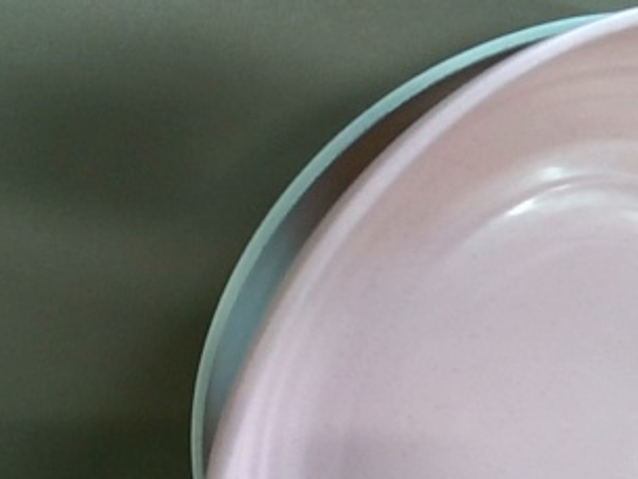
Please determine how far apart the beige plate at <272, 247> and the point at <88, 335> are. Answer in a sentence.
The vector from the beige plate at <272, 247> to the point at <88, 335> has a length of 5.3 cm.
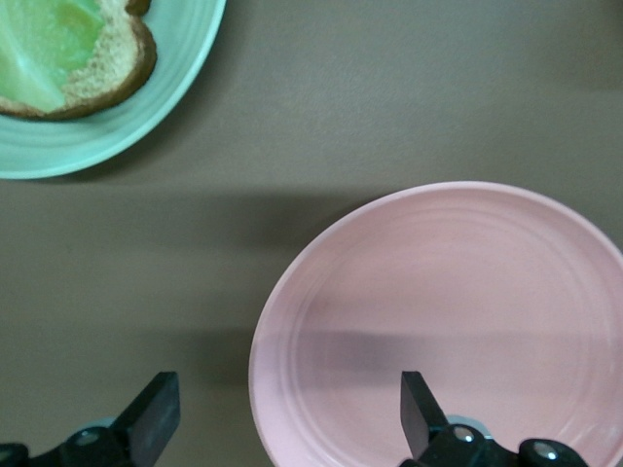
Please determine how far apart the pale green plate at <165, 88> and the pink plate at <438, 321> are. Answer in a sentence.
The vector from the pale green plate at <165, 88> to the pink plate at <438, 321> has a length of 17.6 cm.
